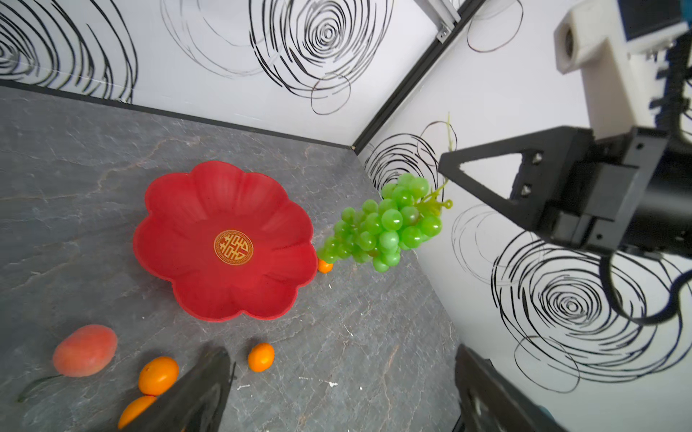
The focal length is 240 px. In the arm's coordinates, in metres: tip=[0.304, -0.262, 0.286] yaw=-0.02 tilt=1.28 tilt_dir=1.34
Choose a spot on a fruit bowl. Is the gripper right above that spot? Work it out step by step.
Fruit bowl: pixel (224, 210)
Going straight down, the gripper lands at: (193, 426)
Error right in the image ≈ -0.054 m (measured in the arm's xy plane; from this camera angle, the point appears right of the landing spot)
Error up in the image ≈ 0.272 m
Image right, in the arm's axes = (cos(yaw), sin(yaw)) = (cos(-0.02), sin(-0.02)) = (1.000, -0.020)
Image up, in the arm's axes = (-sin(yaw), cos(yaw)) = (0.020, 1.000)
Move = error right × image right + error up × image up = -0.054 × (1.000, -0.020) + 0.272 × (0.020, 1.000) = (-0.049, 0.273) m
Target = tip + move = (0.304, -0.262) + (-0.049, 0.273) = (0.255, 0.011) m
Distance to move = √((-0.049)² + 0.273²) = 0.277 m
Lined up (within 0.02 m)? 0.277 ≥ 0.02, so no
